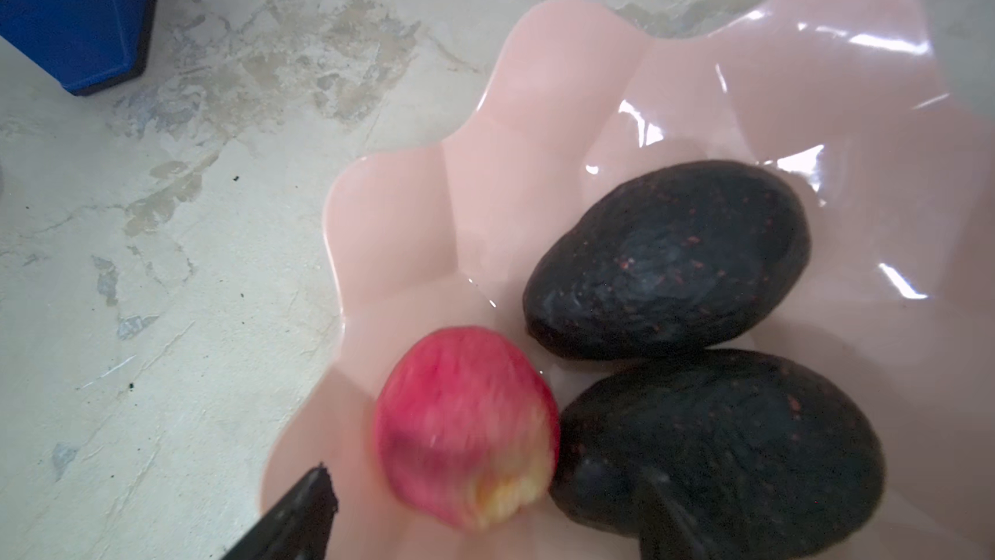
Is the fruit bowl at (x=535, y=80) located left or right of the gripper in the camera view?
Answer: right
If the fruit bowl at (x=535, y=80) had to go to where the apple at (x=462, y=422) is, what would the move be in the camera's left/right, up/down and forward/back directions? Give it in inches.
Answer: left 1.0, then down 4.2, then back 1.6
